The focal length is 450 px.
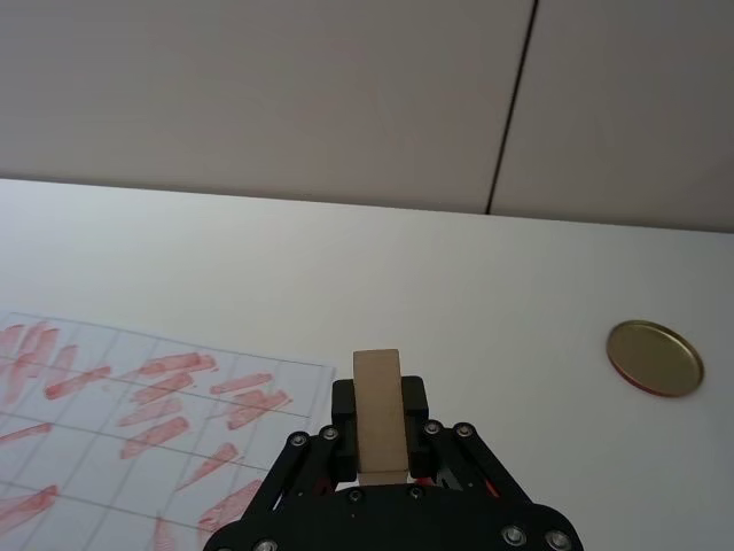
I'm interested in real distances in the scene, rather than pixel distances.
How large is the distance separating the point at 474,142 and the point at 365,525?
0.38 m

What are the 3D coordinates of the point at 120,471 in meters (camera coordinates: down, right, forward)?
(0.126, -0.161, 0.288)

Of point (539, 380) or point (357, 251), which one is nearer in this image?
point (539, 380)

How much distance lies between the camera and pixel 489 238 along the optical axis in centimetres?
43.1

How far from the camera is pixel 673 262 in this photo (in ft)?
1.37

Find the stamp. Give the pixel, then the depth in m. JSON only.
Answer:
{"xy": [377, 372], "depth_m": 0.161}

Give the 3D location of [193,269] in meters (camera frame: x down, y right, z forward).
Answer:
(-0.006, -0.155, 0.395)

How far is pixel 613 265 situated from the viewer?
411 mm

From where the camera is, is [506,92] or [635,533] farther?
[506,92]

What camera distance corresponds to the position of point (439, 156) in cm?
43.2

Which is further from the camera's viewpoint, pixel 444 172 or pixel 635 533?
pixel 444 172

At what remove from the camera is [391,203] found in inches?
18.52

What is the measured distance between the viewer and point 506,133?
413 millimetres

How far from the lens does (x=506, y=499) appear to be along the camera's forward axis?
0.384 feet

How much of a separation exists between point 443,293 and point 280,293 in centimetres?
13.8

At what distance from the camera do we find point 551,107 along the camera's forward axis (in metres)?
0.39

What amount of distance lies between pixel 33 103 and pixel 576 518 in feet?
1.92

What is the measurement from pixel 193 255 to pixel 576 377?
0.34 m
